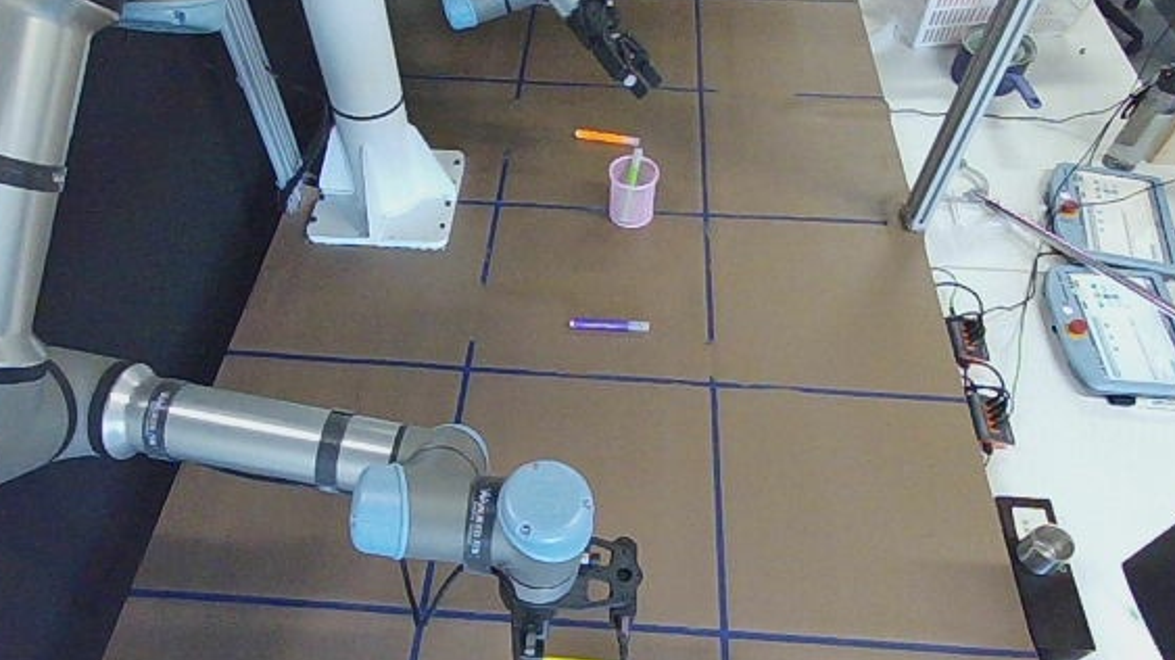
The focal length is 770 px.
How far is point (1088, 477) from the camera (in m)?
1.261
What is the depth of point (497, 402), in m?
1.221
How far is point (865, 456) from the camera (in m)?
1.161
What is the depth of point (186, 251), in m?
1.307
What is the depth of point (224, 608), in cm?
102.8
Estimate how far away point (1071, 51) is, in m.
1.966
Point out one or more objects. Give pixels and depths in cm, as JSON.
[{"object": "small steel cup", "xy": [1042, 552], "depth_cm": 107.6}, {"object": "long metal rod", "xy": [1006, 214], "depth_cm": 158.7}, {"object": "grey water bottle", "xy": [1136, 130], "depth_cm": 161.7}, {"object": "pink mesh pen holder", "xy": [631, 193], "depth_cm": 140.8}, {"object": "black box under cup", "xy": [1054, 606], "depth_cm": 106.5}]
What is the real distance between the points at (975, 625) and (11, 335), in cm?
110.7
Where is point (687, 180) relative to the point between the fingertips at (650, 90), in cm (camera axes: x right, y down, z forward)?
10.1, 7.7, 25.2
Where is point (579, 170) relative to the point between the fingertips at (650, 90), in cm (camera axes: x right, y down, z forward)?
-11.3, 5.0, 27.3
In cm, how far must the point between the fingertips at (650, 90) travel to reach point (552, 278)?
35.0
